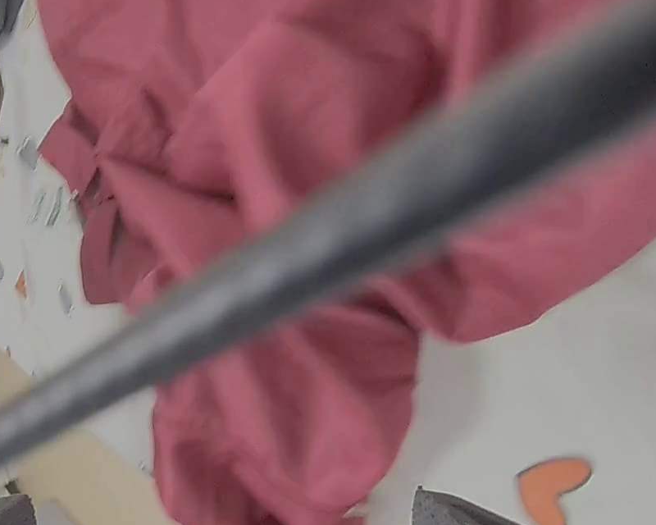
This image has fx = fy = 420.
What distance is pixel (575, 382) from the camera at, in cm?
17.1 centimeters.
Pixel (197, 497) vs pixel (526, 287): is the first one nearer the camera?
No.
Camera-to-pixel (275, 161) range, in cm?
14.1 centimeters.
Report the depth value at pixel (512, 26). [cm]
13.1 centimeters.
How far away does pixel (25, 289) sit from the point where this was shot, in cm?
50.0 centimeters.
